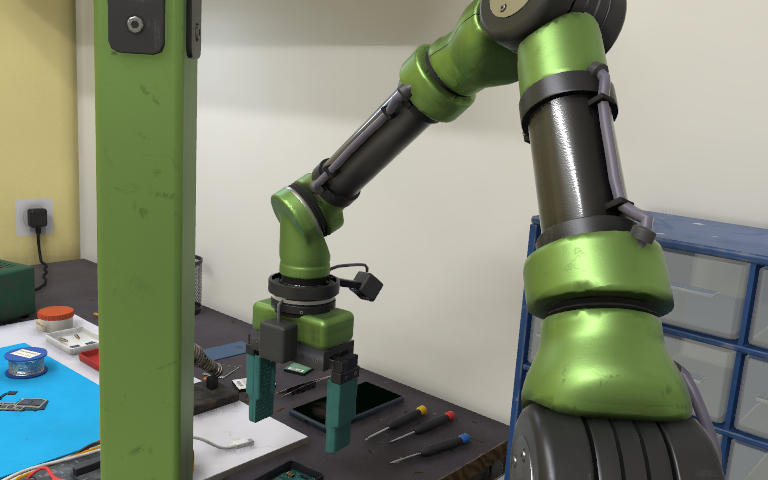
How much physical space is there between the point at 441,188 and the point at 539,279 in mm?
592

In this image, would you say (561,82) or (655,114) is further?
(655,114)

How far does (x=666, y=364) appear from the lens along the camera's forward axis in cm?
35.3

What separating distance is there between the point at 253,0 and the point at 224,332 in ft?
1.794

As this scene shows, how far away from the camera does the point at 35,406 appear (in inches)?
34.41

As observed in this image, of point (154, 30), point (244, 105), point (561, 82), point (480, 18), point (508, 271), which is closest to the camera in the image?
point (154, 30)

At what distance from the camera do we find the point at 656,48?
0.764 meters

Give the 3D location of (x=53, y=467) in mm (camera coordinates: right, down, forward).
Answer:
(-316, 217, 695)

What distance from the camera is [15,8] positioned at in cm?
147.6

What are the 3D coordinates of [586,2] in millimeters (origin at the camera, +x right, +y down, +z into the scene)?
(127, -149, 457)

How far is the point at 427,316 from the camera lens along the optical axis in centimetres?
100.8

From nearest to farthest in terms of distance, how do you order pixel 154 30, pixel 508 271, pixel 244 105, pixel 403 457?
pixel 154 30, pixel 403 457, pixel 508 271, pixel 244 105

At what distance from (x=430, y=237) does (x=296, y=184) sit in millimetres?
339

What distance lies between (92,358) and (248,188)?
1.228 feet

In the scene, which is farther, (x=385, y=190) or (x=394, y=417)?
(x=385, y=190)

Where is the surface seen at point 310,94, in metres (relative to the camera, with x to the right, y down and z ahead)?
(-0.113, -0.223, 1.115)

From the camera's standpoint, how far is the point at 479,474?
886 mm

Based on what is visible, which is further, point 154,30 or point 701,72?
point 701,72

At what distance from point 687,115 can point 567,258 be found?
0.457 metres

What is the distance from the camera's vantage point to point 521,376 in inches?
28.55

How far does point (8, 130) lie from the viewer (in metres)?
1.507

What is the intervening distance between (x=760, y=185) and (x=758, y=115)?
0.068m

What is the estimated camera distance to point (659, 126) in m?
0.771
